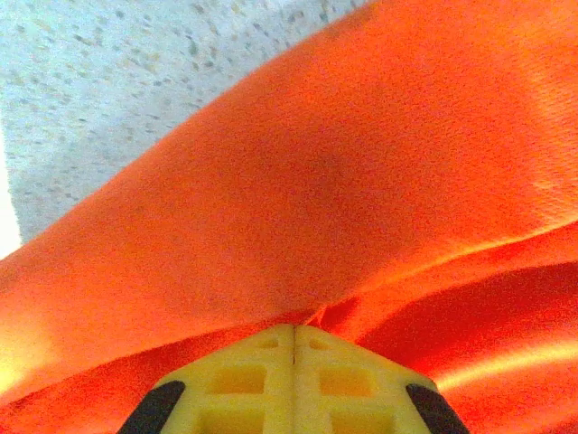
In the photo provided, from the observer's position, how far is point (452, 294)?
11.5 cm

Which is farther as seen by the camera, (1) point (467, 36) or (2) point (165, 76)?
(2) point (165, 76)

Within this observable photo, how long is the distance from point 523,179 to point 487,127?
17 millimetres

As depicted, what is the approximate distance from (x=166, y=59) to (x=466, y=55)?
0.11m

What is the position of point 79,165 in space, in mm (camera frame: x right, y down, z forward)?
(-104, -25, 174)

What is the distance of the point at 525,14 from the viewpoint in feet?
0.30

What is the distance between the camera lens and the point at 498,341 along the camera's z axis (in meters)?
0.11

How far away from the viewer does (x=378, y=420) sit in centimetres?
5.8

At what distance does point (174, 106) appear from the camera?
0.15 m

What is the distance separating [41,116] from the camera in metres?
0.17

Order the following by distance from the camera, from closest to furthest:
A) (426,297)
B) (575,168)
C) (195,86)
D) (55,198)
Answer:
1. (575,168)
2. (426,297)
3. (195,86)
4. (55,198)

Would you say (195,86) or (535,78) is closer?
(535,78)

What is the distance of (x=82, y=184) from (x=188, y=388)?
150mm

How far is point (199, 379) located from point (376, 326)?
0.08 meters

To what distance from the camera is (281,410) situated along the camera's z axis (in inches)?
2.20

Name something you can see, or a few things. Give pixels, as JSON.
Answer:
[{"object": "t-shirt", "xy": [344, 173]}]

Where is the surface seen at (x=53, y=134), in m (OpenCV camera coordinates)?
(-0.118, -0.041, 0.175)

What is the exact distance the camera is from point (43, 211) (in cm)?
18.9
